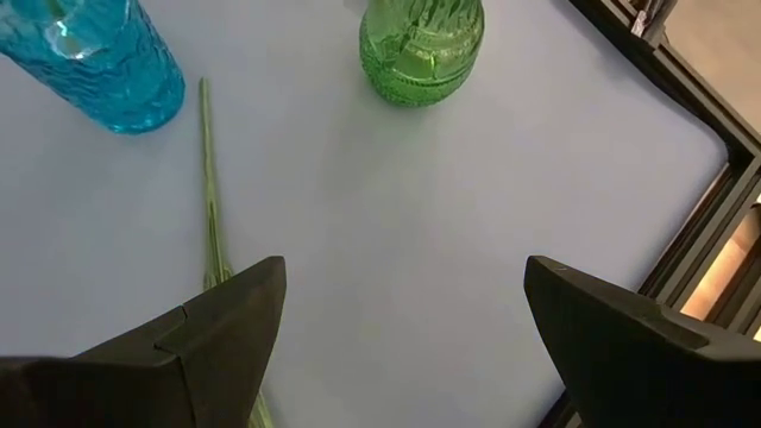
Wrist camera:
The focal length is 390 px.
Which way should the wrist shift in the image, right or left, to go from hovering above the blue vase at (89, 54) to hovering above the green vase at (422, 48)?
Right
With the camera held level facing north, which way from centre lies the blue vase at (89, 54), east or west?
West
